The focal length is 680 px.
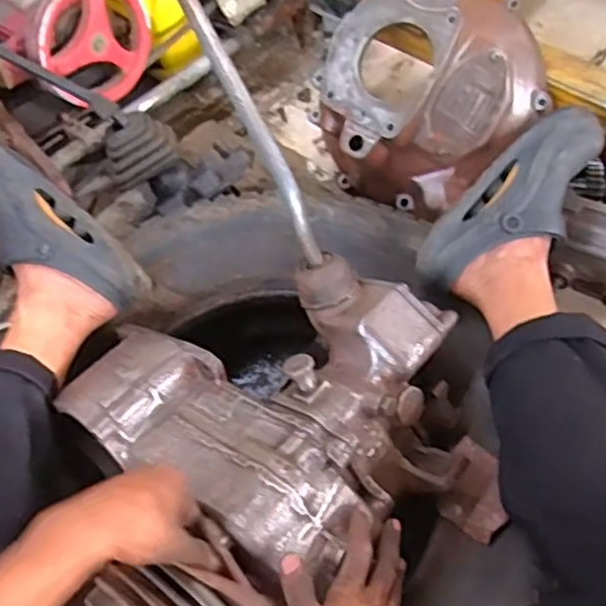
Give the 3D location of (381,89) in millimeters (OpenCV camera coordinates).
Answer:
(146, -398, 1258)

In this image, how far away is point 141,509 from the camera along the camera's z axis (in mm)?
471

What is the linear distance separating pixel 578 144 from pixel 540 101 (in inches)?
10.11

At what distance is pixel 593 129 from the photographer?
0.73m

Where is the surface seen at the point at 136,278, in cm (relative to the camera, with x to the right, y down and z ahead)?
(-18.7, -2.8, 77.2)

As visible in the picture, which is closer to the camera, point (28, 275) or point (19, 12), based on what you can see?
point (28, 275)

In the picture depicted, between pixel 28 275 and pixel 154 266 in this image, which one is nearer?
pixel 28 275

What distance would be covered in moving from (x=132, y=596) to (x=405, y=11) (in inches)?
30.24

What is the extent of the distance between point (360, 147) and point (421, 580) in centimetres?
56.5

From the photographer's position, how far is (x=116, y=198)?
114.1 centimetres

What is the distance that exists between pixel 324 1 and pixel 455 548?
957 millimetres

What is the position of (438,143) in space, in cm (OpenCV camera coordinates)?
(18.7, -21.9, 92.9)

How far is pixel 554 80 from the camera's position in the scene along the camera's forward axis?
101.2 centimetres

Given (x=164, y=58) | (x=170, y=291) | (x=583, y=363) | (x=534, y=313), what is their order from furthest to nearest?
(x=164, y=58) > (x=170, y=291) > (x=534, y=313) > (x=583, y=363)

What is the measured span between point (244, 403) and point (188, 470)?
0.276 feet

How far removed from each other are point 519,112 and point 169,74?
58.3 cm

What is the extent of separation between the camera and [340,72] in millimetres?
943

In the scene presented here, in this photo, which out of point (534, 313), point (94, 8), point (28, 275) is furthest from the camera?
point (94, 8)

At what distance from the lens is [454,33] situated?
0.88 metres

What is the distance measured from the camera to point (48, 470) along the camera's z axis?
676 millimetres

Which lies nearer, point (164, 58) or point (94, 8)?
point (94, 8)

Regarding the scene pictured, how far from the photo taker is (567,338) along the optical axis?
64.6cm

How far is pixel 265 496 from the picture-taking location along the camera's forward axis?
56.0 cm
